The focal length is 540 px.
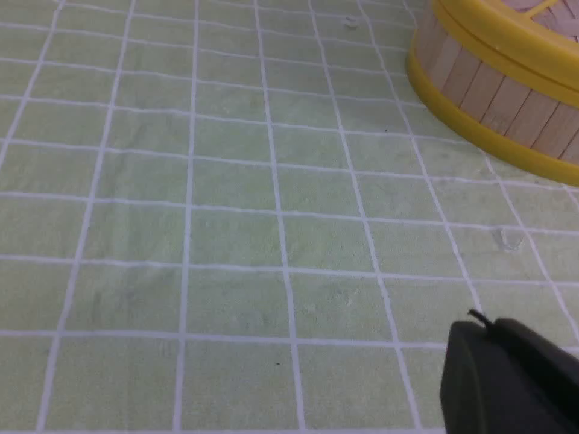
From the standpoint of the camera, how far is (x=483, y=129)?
0.372 m

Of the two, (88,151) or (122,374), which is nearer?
(122,374)

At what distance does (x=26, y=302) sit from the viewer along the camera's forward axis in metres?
0.224

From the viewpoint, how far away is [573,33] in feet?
1.205

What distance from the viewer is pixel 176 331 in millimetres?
230

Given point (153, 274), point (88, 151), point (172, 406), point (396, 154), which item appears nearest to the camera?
point (172, 406)

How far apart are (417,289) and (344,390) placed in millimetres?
73

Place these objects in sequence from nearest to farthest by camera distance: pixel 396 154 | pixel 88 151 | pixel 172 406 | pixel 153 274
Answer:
pixel 172 406 → pixel 153 274 → pixel 88 151 → pixel 396 154

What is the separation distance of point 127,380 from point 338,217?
14.2 centimetres

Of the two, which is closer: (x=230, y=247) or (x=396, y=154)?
(x=230, y=247)

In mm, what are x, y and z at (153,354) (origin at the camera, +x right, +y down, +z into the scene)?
(-56, 56, 220)

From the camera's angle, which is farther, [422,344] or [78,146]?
[78,146]

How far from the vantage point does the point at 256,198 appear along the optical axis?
0.974 feet

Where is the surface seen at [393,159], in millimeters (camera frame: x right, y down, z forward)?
(66, -36, 348)

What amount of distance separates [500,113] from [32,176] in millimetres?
284

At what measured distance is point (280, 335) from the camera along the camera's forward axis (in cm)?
24.0

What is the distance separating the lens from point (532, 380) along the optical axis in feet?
0.307

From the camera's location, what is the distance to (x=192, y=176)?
298 millimetres

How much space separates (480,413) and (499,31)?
0.997 feet

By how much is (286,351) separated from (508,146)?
0.732ft

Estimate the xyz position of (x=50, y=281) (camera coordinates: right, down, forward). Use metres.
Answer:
(-0.104, 0.028, 0.234)

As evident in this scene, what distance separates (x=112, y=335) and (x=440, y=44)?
291 mm

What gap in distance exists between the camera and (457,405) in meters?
0.105
